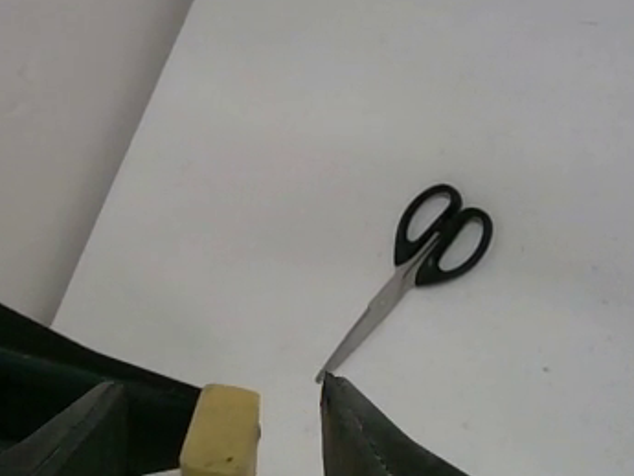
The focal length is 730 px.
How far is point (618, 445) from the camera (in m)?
0.372
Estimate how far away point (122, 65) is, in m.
0.710
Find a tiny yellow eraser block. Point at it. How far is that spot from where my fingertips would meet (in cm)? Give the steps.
Where the fingertips would meet: at (224, 395), depth ≈ 14.9 cm
Tiny yellow eraser block: at (219, 453), depth ≈ 14.4 cm
Forward = object depth - fingertip depth = 14.4 - 14.9 = -0.5 cm
Right of the fingertips ≈ -0.1 cm
Down from the fingertips ≈ 1.1 cm
Straight-line distance = √(forward² + right² + down²) = √((-0.5)² + (-0.1)² + 1.1²) = 1.2 cm
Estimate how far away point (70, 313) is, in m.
0.703
